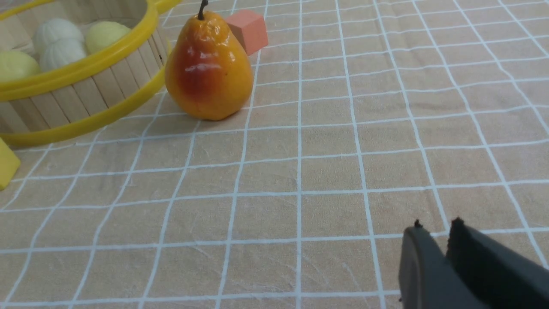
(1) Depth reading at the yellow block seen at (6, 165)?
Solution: 0.339 m
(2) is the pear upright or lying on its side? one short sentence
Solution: The pear is standing upright with its stem pointing up.
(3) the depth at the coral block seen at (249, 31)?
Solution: 0.433 m
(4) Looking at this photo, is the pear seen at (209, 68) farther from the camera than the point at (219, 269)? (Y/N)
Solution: Y
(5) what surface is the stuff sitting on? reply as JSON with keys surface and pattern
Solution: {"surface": "beige tiled surface", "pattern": "grid of pale lines"}
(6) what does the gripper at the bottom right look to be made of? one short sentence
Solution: It looks like dark plastic or rubber.
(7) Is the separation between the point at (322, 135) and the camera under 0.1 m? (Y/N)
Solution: N
